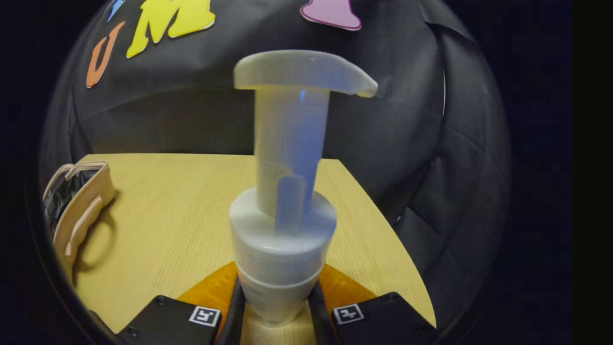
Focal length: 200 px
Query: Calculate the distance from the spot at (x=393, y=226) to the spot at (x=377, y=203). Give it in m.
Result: 0.242
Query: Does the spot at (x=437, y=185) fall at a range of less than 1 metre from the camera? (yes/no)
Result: yes
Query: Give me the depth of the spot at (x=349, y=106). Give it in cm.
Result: 46.3
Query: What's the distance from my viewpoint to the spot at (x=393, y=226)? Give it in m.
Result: 0.797
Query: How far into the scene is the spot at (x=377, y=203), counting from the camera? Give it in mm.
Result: 672
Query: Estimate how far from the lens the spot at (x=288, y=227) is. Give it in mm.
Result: 73
